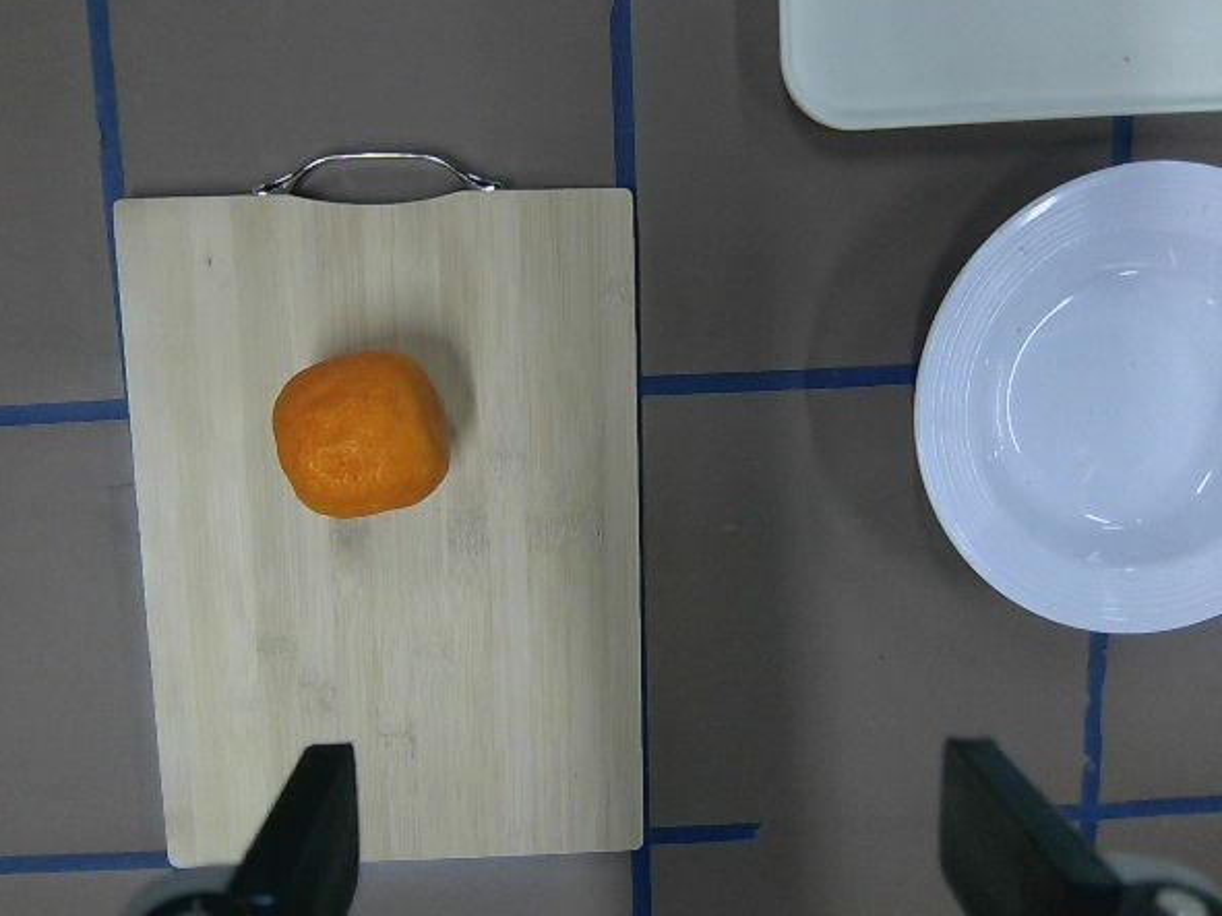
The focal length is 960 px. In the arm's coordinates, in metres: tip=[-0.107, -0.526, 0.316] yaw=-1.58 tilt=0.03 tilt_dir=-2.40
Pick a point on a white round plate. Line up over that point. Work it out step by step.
White round plate: at (1067, 398)
Spot straight below the gripper: (578, 461)
Gap right in the picture ~ 0.240 m
Gap up in the picture ~ 0.027 m
Picture right, in the arm's axes = (cos(yaw), sin(yaw)) = (cos(-1.58), sin(-1.58)) = (-0.009, -1.000)
Picture up, in the arm's axes = (-sin(yaw), cos(yaw)) = (1.000, -0.009)
Move = gap right * picture right + gap up * picture up = 0.240 * (-0.009, -1.000) + 0.027 * (1.000, -0.009) = (0.025, -0.240) m
Goal = tip + move = (-0.107, -0.526) + (0.025, -0.240) = (-0.082, -0.766) m
Length of the move = sqrt(0.025**2 + (-0.240)**2) = 0.241 m
Lined up to begin with (within 0.02 m)? 0.241 >= 0.02, so no
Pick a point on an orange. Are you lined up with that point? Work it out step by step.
Orange: at (360, 429)
Spot straight below the gripper: (578, 461)
Gap right in the picture ~ -0.093 m
Gap up in the picture ~ 0.024 m
Picture right, in the arm's axes = (cos(yaw), sin(yaw)) = (cos(-1.58), sin(-1.58)) = (-0.009, -1.000)
Picture up, in the arm's axes = (-sin(yaw), cos(yaw)) = (1.000, -0.009)
Move = gap right * picture right + gap up * picture up = -0.093 * (-0.009, -1.000) + 0.024 * (1.000, -0.009) = (0.025, 0.093) m
Goal = tip + move = (-0.107, -0.526) + (0.025, 0.093) = (-0.082, -0.433) m
Length of the move = sqrt(0.025**2 + 0.093**2) = 0.096 m
Lined up (within 0.02 m)? 0.096 >= 0.02, so no
